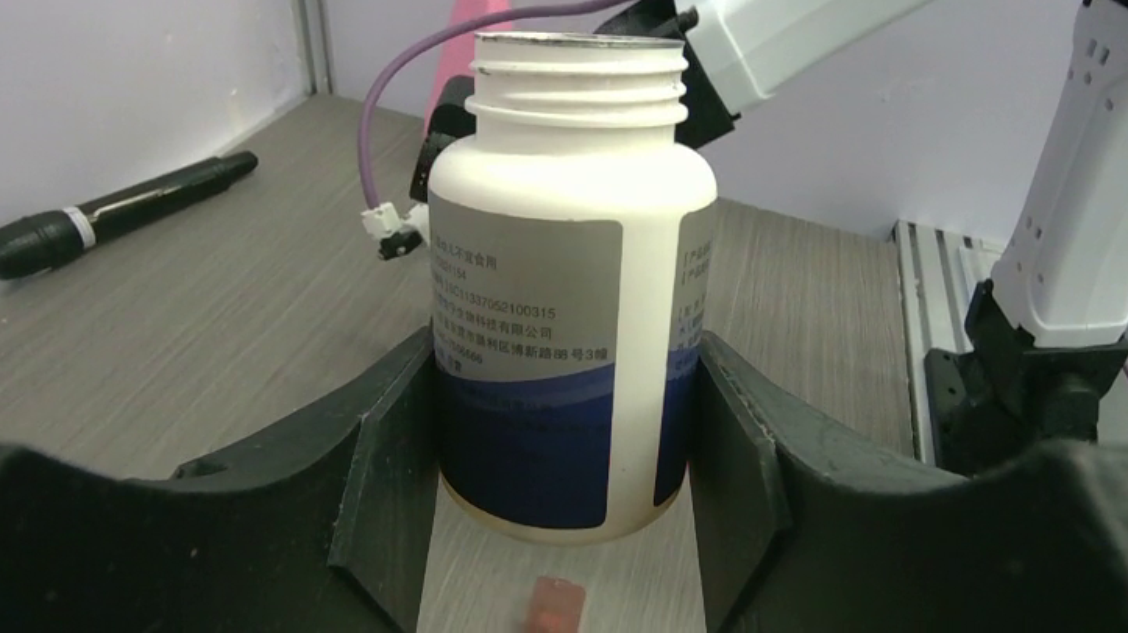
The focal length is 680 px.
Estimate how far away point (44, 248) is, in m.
0.541
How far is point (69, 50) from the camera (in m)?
0.557
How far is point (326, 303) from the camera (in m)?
0.565
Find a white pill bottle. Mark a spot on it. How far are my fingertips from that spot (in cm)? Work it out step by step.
Where the fingertips would meet: at (559, 344), depth ≈ 14.9 cm
White pill bottle: at (571, 200), depth ≈ 9.8 cm
Ahead = object depth − fingertip depth = 9.8 − 14.9 = -5.1 cm
Right of the fingertips ≈ 0.3 cm
Down from the fingertips ≈ -2.7 cm
Total distance = √(ahead² + right² + down²) = √((-5.1)² + 0.3² + (-2.7)²) = 5.8 cm
